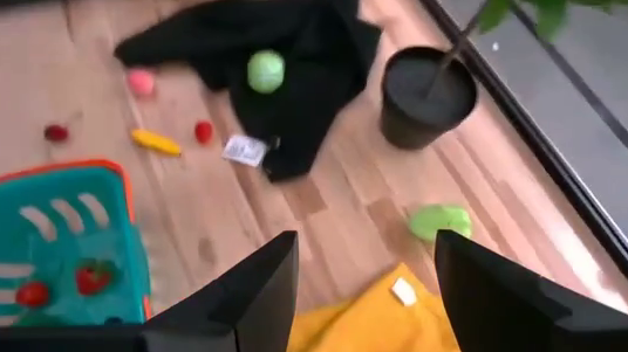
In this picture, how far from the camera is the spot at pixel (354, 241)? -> 18.4in
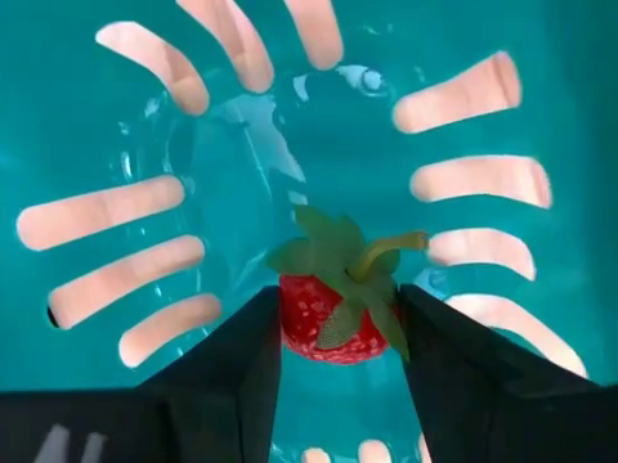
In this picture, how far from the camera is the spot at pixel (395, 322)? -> 4.0in
